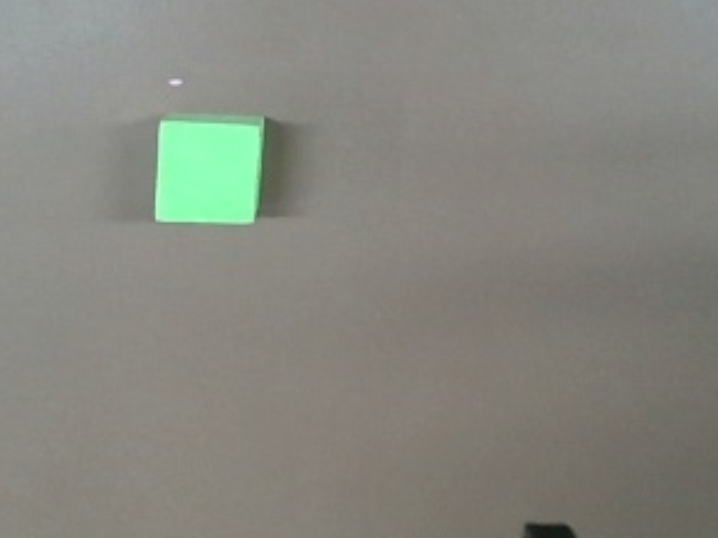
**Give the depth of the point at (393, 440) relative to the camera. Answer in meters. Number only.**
0.670

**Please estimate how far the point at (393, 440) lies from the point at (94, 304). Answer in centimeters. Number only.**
22.4

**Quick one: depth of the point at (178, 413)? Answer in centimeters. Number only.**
65.7

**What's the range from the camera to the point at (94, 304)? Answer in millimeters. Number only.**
636

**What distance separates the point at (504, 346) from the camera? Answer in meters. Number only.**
0.657

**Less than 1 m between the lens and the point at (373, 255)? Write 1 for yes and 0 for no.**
1

